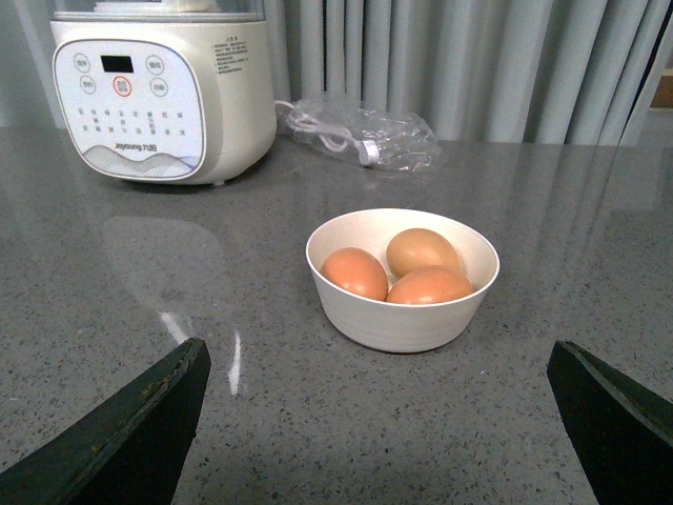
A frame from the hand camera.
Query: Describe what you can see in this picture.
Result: A white bowl holding three brown eggs sits in the middle of the scene, with a white kitchen appliance behind it to the left and a clear plastic bag next to the appliance. Pale curtains hang in the background. Two dark gripper fingers reach in from the bottom corners.
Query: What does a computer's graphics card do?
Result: It produces the images that are shown on the screen.
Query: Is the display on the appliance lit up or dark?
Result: The display looks dark.
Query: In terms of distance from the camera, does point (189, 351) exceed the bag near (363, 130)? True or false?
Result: false
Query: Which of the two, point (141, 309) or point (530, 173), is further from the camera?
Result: point (530, 173)
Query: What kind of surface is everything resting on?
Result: A grey speckled countertop
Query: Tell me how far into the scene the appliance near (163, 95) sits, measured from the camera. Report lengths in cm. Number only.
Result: 39.4
